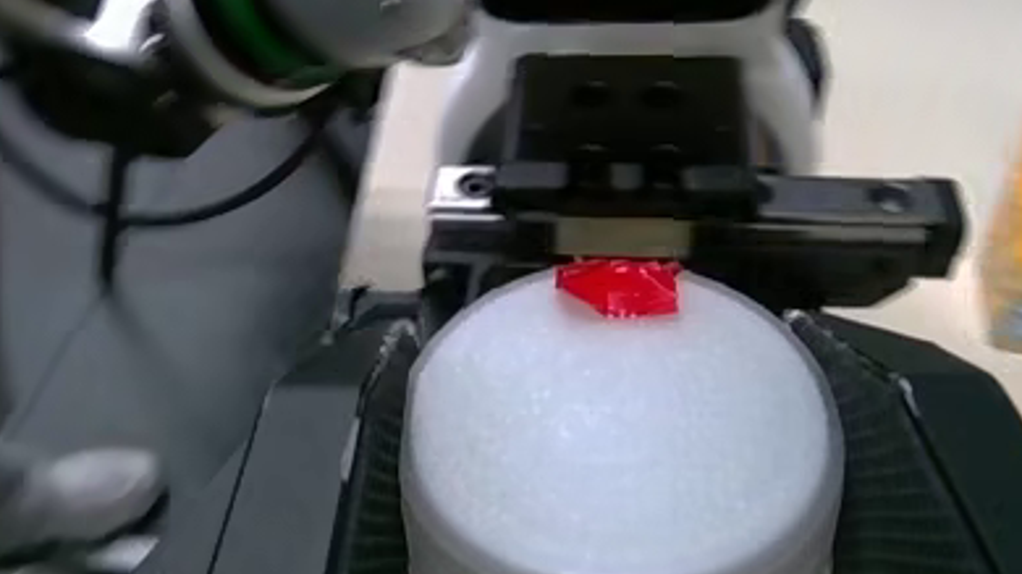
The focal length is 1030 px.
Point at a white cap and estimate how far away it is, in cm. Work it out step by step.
Position in the image: (624, 483)
Endpoints: (407, 524), (832, 524)
Size in the image = 832 − 407 = 425 px
Real size ≈ 3.3 cm
Distance = focal length × real size / size in the image = 1030 × 3.3 / 425 = 8.0 cm
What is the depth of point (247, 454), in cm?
7.2
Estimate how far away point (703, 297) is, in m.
0.093
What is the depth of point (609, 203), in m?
0.143
